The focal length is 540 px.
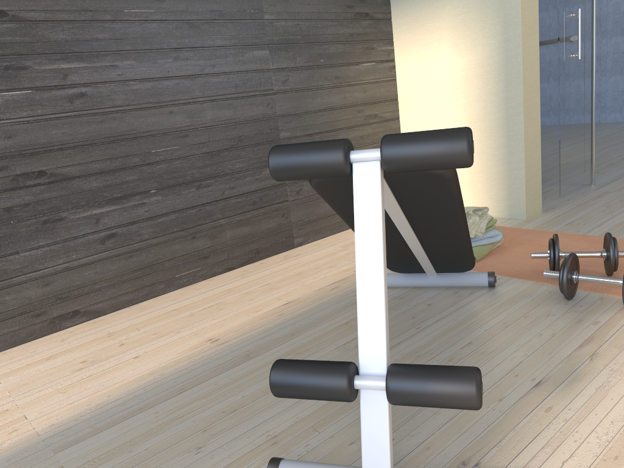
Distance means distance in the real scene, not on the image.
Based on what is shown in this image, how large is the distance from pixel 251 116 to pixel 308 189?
0.56m

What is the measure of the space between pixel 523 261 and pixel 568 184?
53.7 inches

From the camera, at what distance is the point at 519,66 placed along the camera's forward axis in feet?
9.72

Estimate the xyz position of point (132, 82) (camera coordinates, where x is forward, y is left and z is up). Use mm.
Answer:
(2429, 807, 681)

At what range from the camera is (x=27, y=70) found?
2145mm

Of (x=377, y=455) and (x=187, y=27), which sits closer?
(x=377, y=455)

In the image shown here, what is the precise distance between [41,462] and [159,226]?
4.35ft

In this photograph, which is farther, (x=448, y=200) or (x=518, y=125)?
(x=518, y=125)

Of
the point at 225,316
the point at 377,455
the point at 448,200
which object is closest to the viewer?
the point at 377,455

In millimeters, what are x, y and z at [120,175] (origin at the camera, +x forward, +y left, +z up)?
(2441, 863, 263)

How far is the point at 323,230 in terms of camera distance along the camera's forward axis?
330 cm

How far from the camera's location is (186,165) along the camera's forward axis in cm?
265

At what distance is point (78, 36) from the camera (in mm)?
2259

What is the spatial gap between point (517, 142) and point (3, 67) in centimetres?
257

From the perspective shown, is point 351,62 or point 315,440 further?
point 351,62

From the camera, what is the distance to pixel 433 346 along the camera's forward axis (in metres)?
1.79

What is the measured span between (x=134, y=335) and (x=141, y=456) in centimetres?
85

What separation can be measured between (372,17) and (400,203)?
2367mm

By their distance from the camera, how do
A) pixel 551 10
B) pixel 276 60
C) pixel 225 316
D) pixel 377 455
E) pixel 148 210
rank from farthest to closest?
pixel 551 10 > pixel 276 60 > pixel 148 210 > pixel 225 316 > pixel 377 455

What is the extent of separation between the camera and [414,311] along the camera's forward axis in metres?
2.09

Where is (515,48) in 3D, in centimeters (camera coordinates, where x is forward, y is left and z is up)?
(295, -111, 101)

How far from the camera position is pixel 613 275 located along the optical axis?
2.18 metres

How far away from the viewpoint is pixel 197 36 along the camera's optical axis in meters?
2.61
